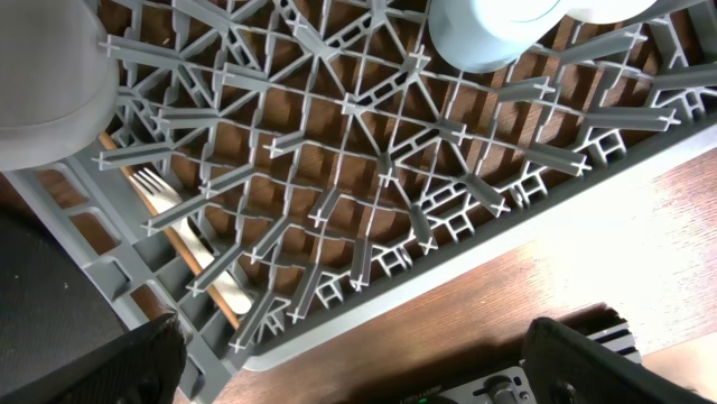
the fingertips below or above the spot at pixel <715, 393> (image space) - above
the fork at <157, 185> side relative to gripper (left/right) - left
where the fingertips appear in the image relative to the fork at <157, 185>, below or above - below
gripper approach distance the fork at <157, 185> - 22.0 centimeters
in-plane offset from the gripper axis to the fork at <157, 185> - left: 17.4 centimeters and down: 4.7 centimeters
